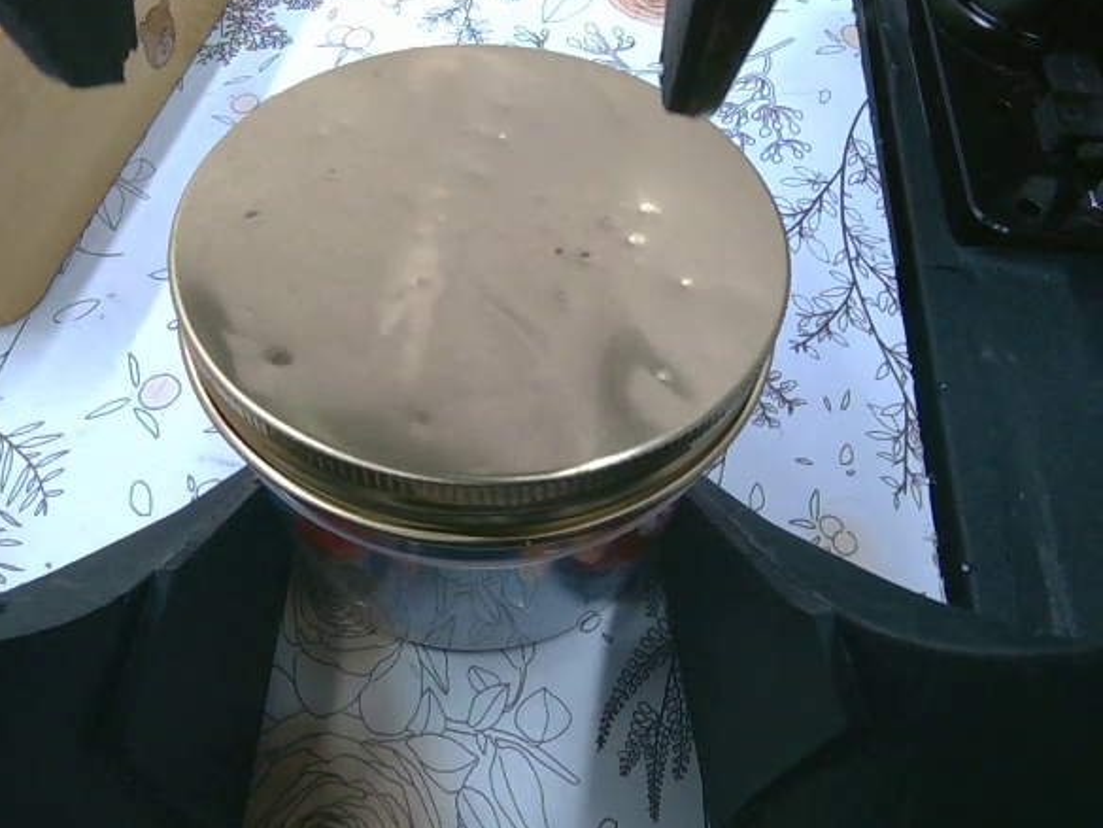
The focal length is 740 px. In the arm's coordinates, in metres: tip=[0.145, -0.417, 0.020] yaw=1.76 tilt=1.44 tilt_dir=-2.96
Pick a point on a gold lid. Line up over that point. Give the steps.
Gold lid: pixel (480, 276)
Where the gripper would land: (476, 476)
Gap right in the picture ≈ 0.000 m
Gap up in the picture ≈ -0.002 m
Picture right, in the arm's axes = (cos(yaw), sin(yaw)) = (cos(1.76), sin(1.76)) = (-0.188, 0.982)
Picture up, in the arm's axes = (-sin(yaw), cos(yaw)) = (-0.982, -0.188)
Move = gap right · picture right + gap up · picture up = 0.000 · (-0.188, 0.982) + (-0.002) · (-0.982, -0.188) = (0.002, 0.000) m
New position = tip + move = (0.145, -0.417) + (0.002, 0.000) = (0.147, -0.417) m
Distance to move = √(0.002² + 0.000²) = 0.002 m
Lined up before the move (within 0.02 m)? 0.002 < 0.02, so yes
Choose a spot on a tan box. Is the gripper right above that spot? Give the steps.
Tan box: pixel (8, 172)
Where the gripper would land: (476, 476)
Gap right in the picture ≈ -0.104 m
Gap up in the picture ≈ 0.062 m
Picture right, in the arm's axes = (cos(yaw), sin(yaw)) = (cos(1.76), sin(1.76)) = (-0.188, 0.982)
Picture up, in the arm's axes = (-sin(yaw), cos(yaw)) = (-0.982, -0.188)
Move = gap right · picture right + gap up · picture up = -0.104 · (-0.188, 0.982) + 0.062 · (-0.982, -0.188) = (-0.041, -0.114) m
New position = tip + move = (0.145, -0.417) + (-0.041, -0.114) = (0.104, -0.531) m
Distance to move = √((-0.041)² + (-0.114)²) = 0.121 m
Lined up (within 0.02 m)? 0.121 ≥ 0.02, so no
